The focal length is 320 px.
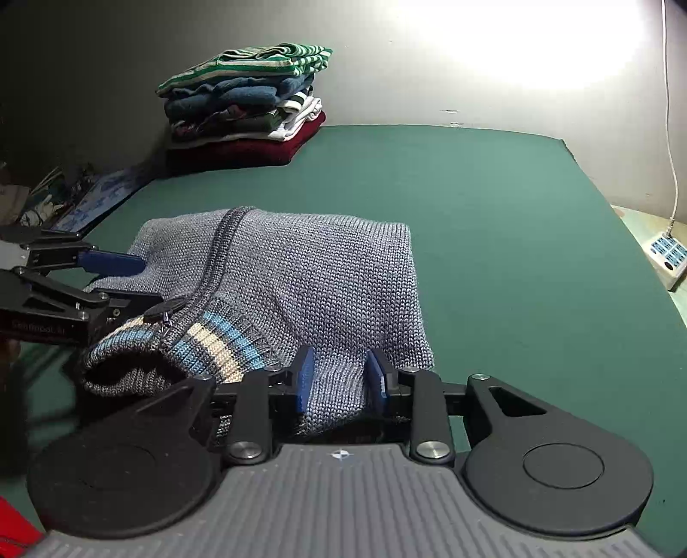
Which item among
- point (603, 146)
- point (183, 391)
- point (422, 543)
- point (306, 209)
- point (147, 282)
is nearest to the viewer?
point (422, 543)

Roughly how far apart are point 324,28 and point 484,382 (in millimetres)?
673

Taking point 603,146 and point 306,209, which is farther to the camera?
point 603,146

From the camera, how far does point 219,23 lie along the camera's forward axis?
0.499 m

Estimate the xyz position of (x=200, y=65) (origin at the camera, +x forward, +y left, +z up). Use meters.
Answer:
(0.411, 0.241, 0.359)

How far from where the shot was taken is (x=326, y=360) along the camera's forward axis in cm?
15.2

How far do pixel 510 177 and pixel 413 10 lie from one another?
1.255ft

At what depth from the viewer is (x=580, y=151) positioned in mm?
518

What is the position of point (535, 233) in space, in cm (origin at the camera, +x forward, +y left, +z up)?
(29.0, -20.1, 4.8)

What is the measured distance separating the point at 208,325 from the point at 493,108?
2.113 ft

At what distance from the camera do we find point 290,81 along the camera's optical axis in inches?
15.96

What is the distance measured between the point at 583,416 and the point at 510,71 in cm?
61.3

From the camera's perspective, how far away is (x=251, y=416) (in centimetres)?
6.8

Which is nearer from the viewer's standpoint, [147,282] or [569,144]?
[147,282]

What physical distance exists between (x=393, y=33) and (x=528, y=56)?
0.891 ft

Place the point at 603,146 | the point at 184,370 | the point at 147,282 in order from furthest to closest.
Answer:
the point at 603,146 > the point at 147,282 > the point at 184,370

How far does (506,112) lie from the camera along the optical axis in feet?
1.726

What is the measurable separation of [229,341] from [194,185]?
0.415 metres

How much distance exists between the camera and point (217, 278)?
0.191 meters

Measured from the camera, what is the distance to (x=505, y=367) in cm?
18.6

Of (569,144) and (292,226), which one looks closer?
(292,226)

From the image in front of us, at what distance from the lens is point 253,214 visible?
22.5cm

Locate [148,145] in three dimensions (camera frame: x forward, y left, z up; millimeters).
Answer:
(741, 561, 387)
